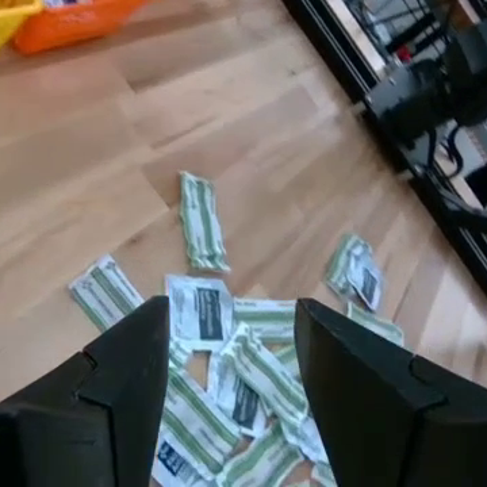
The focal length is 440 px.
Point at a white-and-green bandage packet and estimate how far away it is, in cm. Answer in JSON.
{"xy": [107, 298], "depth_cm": 27.5}
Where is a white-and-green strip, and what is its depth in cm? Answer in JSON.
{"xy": [198, 209], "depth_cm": 34.7}
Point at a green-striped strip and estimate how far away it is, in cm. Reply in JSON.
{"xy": [195, 399], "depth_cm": 28.2}
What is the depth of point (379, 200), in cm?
52.7
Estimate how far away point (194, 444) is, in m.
0.269
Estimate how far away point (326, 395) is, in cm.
8.5
